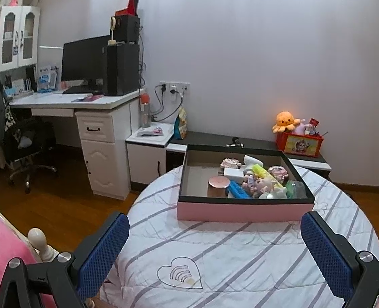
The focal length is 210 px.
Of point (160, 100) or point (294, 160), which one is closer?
point (294, 160)

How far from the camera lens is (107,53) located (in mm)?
1211

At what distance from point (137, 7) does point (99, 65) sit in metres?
0.564

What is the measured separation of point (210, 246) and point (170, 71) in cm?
145.1

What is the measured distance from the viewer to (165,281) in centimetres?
26.4

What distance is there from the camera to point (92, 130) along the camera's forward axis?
49.25 inches

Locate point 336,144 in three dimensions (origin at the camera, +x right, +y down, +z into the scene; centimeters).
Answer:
(125.9, -8.3, 146.3)

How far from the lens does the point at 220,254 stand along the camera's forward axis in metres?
0.312

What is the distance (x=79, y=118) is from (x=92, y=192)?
612 mm

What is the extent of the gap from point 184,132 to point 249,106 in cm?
53.2

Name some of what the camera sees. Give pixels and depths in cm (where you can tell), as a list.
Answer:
- red toy box (302,144): 133.0 cm
- round rose-gold tin (218,182): 42.0 cm
- striped white cover (235,284): 25.9 cm
- low dark cabinet (259,143)
- yellow highlighter (263,173): 46.6 cm
- office chair (26,146)

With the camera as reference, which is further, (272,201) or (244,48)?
(244,48)

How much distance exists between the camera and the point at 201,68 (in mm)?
1470

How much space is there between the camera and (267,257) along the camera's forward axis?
0.992 feet

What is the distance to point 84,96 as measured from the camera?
53.47 inches

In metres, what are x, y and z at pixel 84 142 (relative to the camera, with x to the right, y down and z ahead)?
(-0.728, -0.076, 1.304)

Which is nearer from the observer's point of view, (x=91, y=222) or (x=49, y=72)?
(x=91, y=222)

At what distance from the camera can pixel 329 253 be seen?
67 mm
